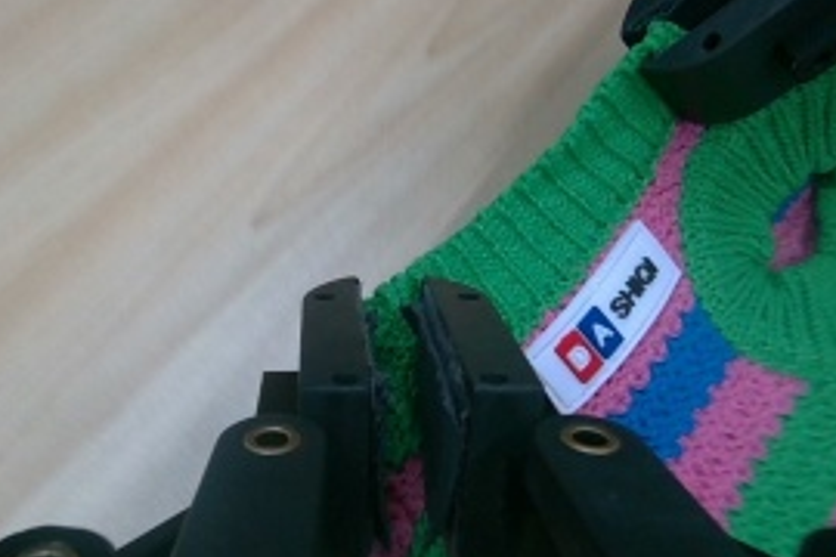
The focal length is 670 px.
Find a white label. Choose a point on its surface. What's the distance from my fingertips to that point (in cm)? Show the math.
Where the fingertips would meet: at (400, 358), depth ≈ 11.2 cm
White label: at (589, 338), depth ≈ 12.3 cm
Forward = object depth − fingertip depth = 12.3 − 11.2 = 1.1 cm
Right of the fingertips ≈ 3.6 cm
Down from the fingertips ≈ -0.3 cm
Straight-line distance = √(forward² + right² + down²) = √(1.1² + 3.6² + (-0.3)²) = 3.8 cm
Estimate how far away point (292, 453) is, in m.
0.07
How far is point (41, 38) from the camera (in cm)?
20.7
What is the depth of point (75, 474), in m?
0.14
